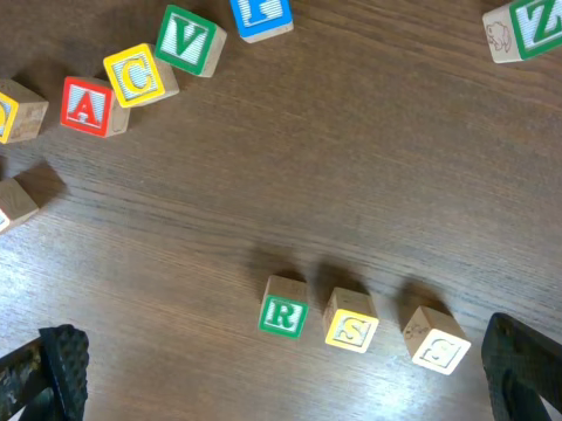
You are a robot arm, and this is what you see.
Input: Estimate the true distance between the spot at pixel (328, 342) and the spot at pixel (96, 52). I need it in mm. Return JSON.
Output: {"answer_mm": 253}
Input: Distance of the spot at pixel (111, 25) from the lens? I need it in mm. Return JSON.
Output: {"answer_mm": 242}
Input: which is deeper the spot at pixel (261, 107) or the spot at pixel (390, 350)
Return JSON.
Output: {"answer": "spot at pixel (390, 350)"}
Input: For this image, determine the depth of the spot at pixel (96, 129). I need it in mm. Return JSON.
Output: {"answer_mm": 233}
